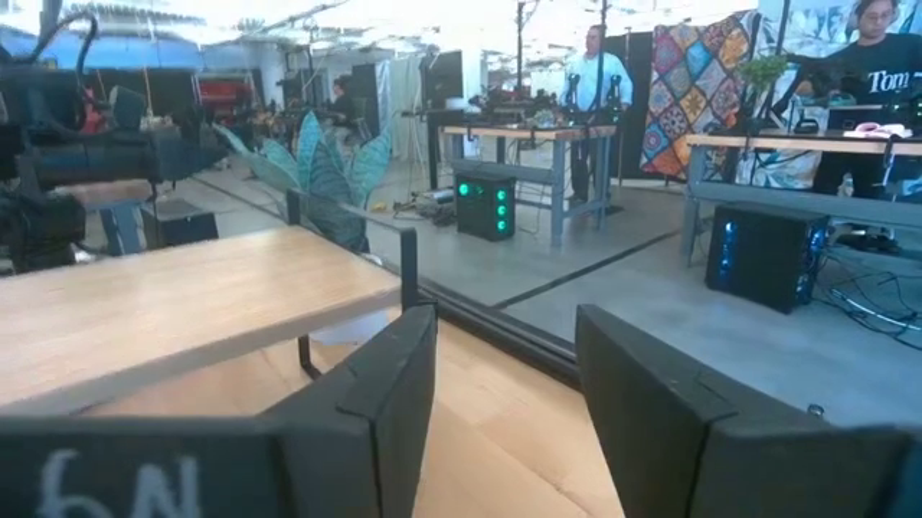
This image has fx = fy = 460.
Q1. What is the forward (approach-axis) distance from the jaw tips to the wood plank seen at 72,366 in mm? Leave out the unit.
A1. 116

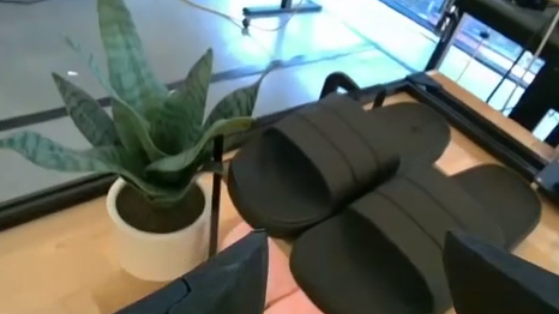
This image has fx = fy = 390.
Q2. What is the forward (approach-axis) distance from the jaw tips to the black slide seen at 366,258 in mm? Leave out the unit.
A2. 132

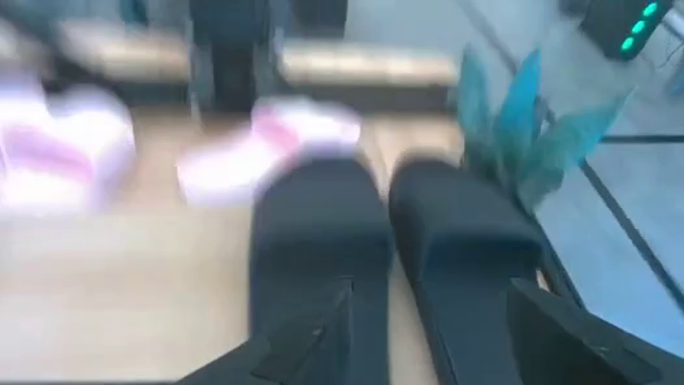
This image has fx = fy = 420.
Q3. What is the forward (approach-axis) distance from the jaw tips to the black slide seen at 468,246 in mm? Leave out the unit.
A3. 162

